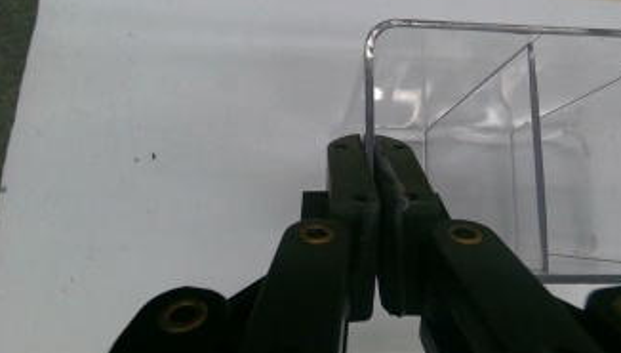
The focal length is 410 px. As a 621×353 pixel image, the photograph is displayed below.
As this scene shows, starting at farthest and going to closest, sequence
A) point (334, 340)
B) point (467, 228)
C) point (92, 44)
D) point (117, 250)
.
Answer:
point (92, 44) → point (117, 250) → point (467, 228) → point (334, 340)

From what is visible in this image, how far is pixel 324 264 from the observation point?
0.223 feet

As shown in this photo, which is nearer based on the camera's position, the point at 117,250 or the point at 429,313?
the point at 429,313

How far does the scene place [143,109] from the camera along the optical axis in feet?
0.66

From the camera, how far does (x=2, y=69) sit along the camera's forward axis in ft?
2.93

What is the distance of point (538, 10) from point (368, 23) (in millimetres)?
99

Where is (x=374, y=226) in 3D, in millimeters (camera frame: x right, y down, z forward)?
(13, 10, 85)

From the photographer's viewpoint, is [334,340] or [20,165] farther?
[20,165]

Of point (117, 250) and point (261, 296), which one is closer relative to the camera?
point (261, 296)

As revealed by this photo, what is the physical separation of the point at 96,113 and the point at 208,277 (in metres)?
0.09

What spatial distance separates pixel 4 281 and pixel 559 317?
0.21 m

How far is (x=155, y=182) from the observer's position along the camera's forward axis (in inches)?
7.65

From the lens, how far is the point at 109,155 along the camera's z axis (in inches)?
7.72

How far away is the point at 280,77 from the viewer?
0.21m

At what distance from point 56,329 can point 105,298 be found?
0.02 metres

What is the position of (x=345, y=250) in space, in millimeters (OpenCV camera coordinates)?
(6, 13, 71)

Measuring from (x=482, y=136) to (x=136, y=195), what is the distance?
0.17 metres

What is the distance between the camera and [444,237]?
2.89 inches

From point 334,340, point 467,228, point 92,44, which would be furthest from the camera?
point 92,44

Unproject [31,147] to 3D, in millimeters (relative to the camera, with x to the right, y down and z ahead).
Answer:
(-127, -13, 196)

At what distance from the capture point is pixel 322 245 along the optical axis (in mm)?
73

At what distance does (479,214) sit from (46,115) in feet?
0.69

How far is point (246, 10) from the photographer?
21.6 cm
